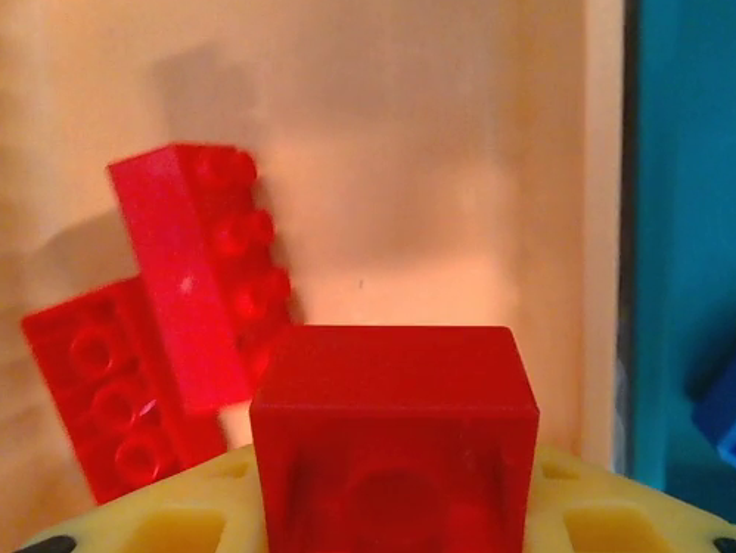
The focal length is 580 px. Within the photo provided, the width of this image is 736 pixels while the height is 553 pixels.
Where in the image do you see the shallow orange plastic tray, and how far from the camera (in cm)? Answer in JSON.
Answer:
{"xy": [406, 87], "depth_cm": 15.0}

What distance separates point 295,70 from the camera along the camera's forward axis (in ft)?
0.509

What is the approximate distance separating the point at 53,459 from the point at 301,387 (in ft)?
0.494

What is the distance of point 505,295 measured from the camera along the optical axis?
0.503ft

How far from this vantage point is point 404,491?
6.3cm

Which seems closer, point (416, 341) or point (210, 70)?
point (416, 341)

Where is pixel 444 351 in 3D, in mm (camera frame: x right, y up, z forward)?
(9, -9, 70)

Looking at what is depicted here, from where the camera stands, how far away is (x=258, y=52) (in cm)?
15.6

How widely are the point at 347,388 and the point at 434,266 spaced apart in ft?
0.320

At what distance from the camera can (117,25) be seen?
161 millimetres

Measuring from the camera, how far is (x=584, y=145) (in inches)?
3.46

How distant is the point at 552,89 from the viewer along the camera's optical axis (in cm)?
10.7

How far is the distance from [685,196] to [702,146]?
0.013m

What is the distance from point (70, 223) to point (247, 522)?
13.7 centimetres

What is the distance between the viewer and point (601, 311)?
0.092 m

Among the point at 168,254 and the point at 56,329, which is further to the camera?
the point at 56,329

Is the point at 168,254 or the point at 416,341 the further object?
the point at 168,254

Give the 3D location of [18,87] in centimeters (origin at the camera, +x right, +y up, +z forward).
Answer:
(-9.9, 5.3, 16.5)
